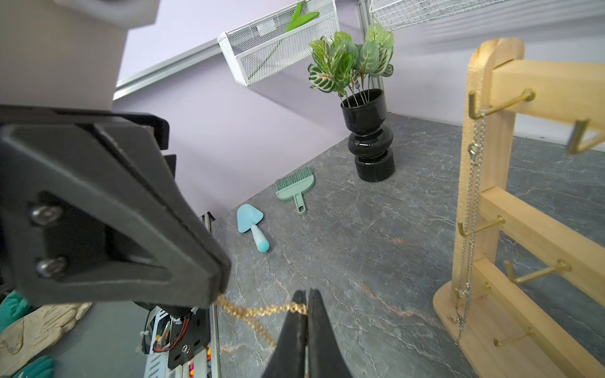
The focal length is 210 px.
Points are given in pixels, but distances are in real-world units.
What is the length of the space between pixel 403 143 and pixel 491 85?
494mm

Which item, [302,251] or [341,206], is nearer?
[302,251]

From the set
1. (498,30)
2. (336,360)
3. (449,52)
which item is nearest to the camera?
(336,360)

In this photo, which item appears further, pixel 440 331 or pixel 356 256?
pixel 356 256

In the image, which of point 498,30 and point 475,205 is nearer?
point 475,205

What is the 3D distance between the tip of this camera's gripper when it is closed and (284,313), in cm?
29.6

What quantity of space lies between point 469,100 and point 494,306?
25.2 cm

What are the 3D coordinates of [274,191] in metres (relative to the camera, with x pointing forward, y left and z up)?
(0.643, 0.089, -0.022)

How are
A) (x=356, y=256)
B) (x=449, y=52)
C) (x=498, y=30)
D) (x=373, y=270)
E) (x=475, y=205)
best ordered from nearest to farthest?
(x=475, y=205) → (x=373, y=270) → (x=356, y=256) → (x=498, y=30) → (x=449, y=52)

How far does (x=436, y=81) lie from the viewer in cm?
58.7

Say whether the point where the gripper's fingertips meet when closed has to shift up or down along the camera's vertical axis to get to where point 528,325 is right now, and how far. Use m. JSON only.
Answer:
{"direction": "down", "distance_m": 0.059}

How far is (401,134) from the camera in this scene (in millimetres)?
629

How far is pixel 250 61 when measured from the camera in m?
0.456

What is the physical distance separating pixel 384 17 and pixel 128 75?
1.932ft

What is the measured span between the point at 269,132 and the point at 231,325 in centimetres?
48.8

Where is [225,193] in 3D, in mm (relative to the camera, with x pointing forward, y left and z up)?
(682, 252, -30)

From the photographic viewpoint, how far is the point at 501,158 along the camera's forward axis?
0.515ft

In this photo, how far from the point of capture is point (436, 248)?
1.108ft

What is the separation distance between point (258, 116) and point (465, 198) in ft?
1.898

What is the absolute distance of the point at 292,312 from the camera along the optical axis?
3.21 inches

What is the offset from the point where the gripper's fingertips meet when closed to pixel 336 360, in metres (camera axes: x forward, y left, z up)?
(-0.034, -0.009, 0.003)

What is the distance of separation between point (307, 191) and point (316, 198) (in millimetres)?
44

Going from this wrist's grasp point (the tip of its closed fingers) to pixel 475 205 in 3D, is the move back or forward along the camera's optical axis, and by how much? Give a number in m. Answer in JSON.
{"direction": "forward", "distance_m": 0.073}

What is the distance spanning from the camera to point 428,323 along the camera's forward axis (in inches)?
10.64

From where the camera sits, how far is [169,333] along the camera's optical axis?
387mm

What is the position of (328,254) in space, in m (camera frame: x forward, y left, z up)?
(0.403, -0.047, -0.126)

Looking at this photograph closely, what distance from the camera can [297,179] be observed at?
63.3cm
